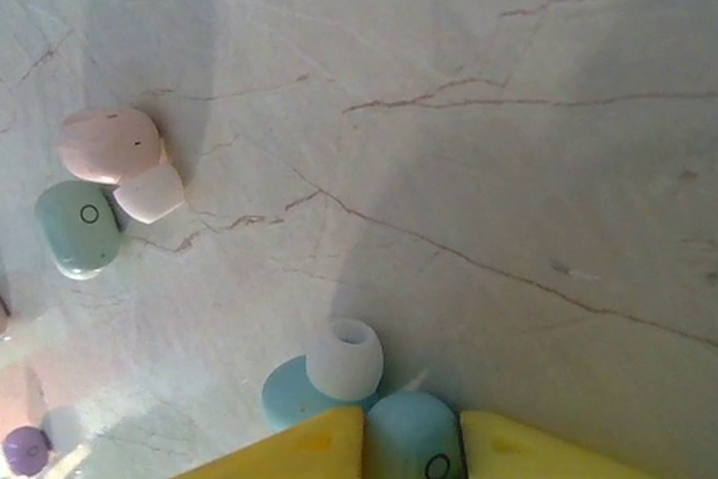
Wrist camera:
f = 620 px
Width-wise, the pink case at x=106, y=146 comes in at 0.02 metres.
